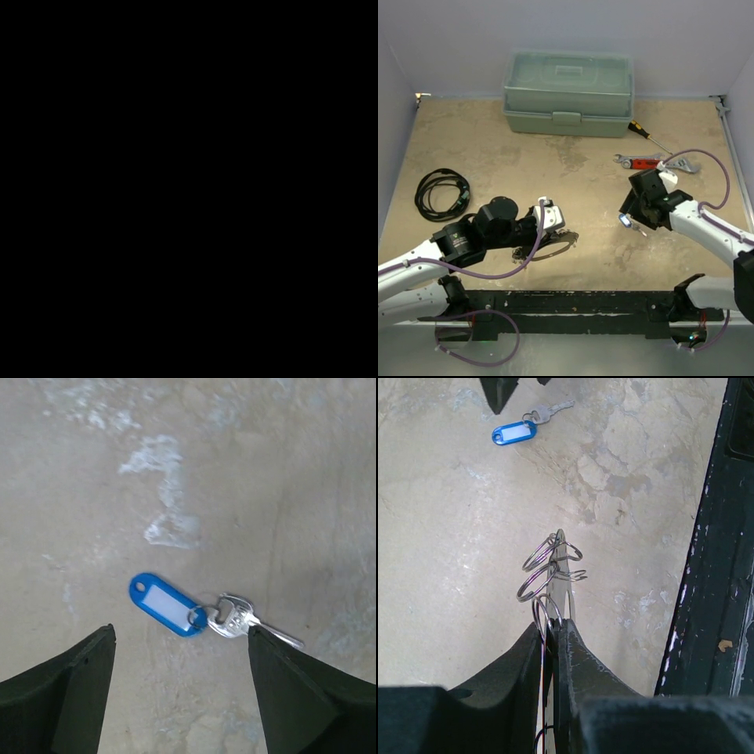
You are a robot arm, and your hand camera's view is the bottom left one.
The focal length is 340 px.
* **the glossy blue plastic tag located at <165, 604> side-to-side offset relative to the gripper:** Left 0.9 cm
* **the shiny silver metal key located at <233, 620> forward offset from the gripper tips along the gripper's axis:** 3.5 cm
* **axial distance tip to the glossy blue plastic tag located at <165, 604>:** 4.3 cm
